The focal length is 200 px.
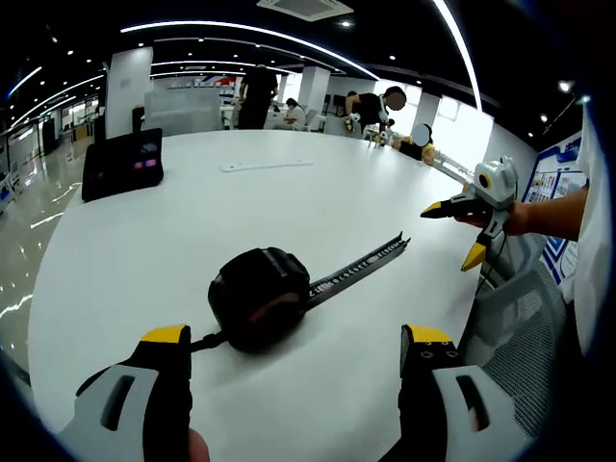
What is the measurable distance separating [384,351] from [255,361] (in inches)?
5.54

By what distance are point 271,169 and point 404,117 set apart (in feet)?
19.585

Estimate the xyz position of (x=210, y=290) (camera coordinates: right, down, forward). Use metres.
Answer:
(-0.073, 0.045, 0.145)

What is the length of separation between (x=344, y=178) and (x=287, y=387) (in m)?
0.577

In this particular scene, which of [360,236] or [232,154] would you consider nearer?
[360,236]

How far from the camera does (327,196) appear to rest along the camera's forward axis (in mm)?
478

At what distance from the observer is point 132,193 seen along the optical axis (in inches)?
13.26

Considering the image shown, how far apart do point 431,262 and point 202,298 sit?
0.393 meters

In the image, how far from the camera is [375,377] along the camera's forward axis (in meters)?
0.163

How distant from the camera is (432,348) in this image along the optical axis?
0.071 m

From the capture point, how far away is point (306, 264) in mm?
283

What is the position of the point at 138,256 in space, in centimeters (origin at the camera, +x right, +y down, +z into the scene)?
(-23.8, 3.3, 22.3)

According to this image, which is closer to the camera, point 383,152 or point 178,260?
point 178,260

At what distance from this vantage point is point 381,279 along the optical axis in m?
0.283

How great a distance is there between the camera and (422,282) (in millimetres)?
290

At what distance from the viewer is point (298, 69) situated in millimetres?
5210
